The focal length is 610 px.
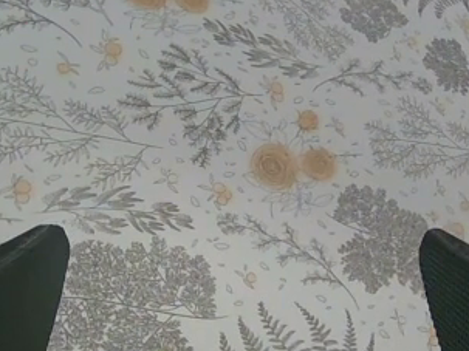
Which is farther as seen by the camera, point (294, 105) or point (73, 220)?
point (294, 105)

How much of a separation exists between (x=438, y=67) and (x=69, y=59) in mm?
349

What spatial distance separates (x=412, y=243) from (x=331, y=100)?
0.141 metres

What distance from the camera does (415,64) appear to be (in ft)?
1.890

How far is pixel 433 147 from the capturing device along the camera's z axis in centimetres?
55.1

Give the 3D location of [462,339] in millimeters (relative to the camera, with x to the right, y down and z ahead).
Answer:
(45, 32, 119)

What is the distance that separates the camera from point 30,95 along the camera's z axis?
0.440 m

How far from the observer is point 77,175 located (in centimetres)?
43.4

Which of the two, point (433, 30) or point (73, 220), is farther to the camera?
point (433, 30)

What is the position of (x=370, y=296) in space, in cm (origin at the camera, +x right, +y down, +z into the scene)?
(10.8, 9.6, 48.0)

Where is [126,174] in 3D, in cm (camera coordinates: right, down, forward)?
(-7.9, -0.1, 44.5)

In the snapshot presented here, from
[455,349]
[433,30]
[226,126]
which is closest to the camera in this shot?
[455,349]

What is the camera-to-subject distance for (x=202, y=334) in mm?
427

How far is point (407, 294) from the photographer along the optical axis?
49.3 centimetres

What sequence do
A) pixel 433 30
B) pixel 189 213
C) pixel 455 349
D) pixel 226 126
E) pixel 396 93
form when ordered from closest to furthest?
pixel 455 349 → pixel 189 213 → pixel 226 126 → pixel 396 93 → pixel 433 30

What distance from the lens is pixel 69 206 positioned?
0.424m

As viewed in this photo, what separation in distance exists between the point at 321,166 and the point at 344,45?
0.125m

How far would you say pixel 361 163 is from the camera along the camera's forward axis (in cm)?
51.8

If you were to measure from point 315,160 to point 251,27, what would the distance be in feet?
0.424

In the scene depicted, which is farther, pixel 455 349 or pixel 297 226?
pixel 297 226

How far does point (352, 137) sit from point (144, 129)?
181 millimetres

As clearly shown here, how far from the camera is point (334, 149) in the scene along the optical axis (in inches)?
20.24

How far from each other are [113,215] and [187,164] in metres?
0.070
